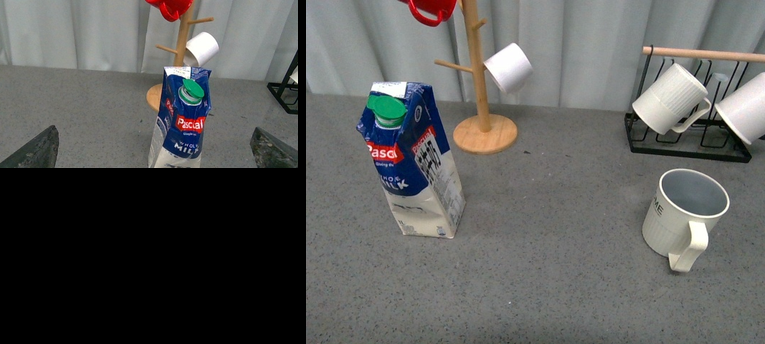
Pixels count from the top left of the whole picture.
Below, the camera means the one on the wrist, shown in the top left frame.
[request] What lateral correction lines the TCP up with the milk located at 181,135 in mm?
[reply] right: 53 mm
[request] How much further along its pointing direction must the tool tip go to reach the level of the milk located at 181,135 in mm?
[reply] about 146 mm
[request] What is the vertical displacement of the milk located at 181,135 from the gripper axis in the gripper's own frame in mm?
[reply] down: 126 mm
